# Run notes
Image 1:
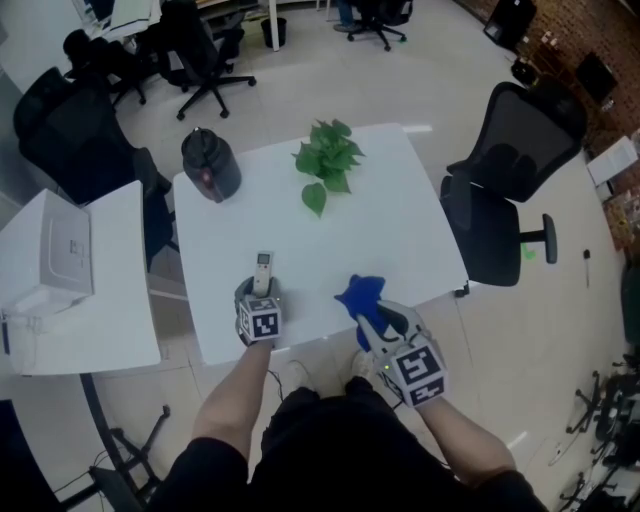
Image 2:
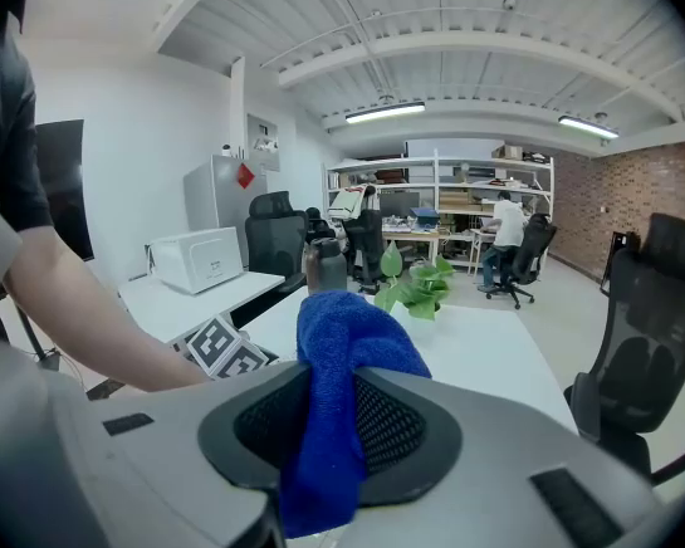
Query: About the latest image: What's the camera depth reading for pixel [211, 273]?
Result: Around 75 cm.
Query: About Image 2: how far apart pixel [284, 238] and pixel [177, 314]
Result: Around 82 cm.
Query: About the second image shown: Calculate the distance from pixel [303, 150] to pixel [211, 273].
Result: Around 268 cm.
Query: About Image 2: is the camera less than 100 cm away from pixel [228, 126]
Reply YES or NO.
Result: NO.
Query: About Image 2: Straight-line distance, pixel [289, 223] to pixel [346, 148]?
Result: Around 354 cm.
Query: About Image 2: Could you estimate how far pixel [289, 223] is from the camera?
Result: Around 122 cm.
